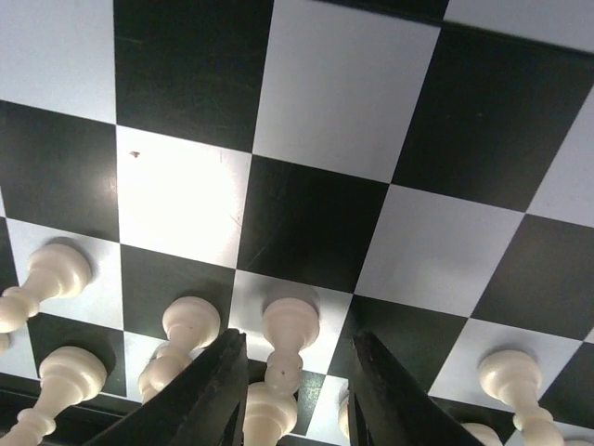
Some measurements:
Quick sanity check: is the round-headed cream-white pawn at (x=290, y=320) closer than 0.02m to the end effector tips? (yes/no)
Yes.
